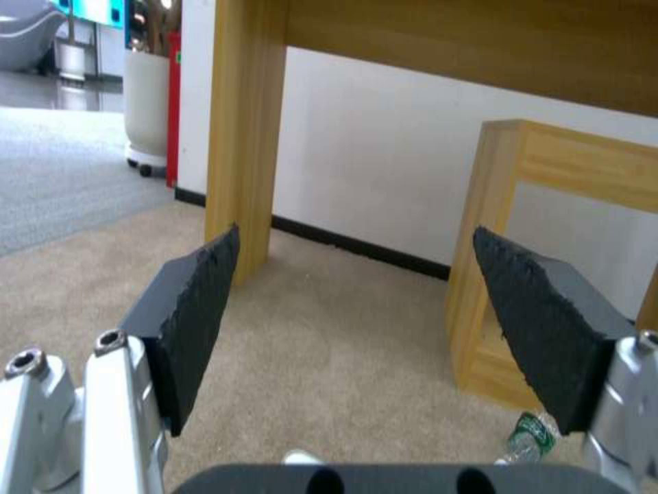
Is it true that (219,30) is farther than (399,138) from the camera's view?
No

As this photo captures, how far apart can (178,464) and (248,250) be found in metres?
0.62

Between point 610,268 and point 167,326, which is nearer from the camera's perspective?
point 167,326

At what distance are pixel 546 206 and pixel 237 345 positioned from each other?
47.67 inches

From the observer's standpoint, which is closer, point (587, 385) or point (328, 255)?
point (587, 385)

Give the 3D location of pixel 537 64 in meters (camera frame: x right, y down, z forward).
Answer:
(0.620, -0.399, 0.986)

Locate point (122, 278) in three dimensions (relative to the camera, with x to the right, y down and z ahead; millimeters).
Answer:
(-588, 75, 945)

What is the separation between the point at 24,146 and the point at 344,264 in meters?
1.93

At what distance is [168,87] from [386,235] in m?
1.31

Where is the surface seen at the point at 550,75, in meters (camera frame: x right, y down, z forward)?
(0.657, -0.375, 0.984)

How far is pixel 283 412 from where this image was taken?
0.67 m

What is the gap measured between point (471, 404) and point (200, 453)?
60.1cm

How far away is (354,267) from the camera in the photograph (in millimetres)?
1341

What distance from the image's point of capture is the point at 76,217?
1237 millimetres

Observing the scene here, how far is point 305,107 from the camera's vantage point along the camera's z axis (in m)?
1.44

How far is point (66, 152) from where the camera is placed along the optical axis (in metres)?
1.96

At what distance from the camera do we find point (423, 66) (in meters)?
1.05

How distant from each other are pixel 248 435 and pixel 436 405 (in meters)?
0.42

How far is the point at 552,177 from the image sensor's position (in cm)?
68.8

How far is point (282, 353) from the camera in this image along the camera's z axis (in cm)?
81.9

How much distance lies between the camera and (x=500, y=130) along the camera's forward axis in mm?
833

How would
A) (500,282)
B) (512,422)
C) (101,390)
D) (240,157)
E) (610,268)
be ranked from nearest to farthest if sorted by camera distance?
(101,390) → (500,282) → (512,422) → (240,157) → (610,268)

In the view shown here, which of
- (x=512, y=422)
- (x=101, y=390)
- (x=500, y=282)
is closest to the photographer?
(x=101, y=390)
